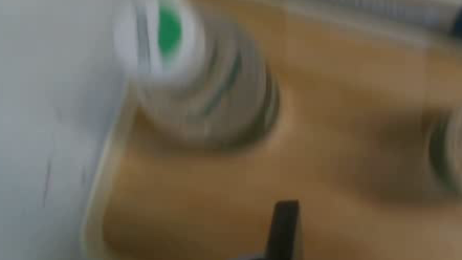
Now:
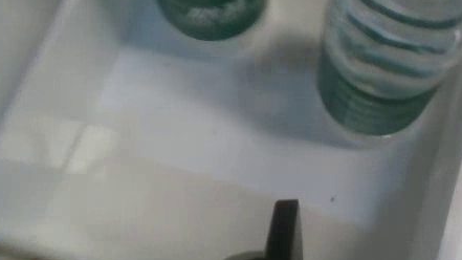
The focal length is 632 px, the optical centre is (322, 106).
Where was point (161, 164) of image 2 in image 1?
out of view
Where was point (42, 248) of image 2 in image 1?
out of view
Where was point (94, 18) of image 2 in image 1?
out of view
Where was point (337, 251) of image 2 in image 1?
out of view
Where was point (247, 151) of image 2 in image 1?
out of view
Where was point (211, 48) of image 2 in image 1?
out of view
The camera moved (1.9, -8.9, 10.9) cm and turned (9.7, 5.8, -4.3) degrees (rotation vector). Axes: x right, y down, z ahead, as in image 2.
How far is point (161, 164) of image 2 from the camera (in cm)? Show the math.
Match in image 1: out of view, so can't triangulate
Depth by eye ≈ 34.6 cm
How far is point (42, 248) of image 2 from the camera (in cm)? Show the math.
Match in image 1: out of view, so can't triangulate
Depth by eye ≈ 32.6 cm
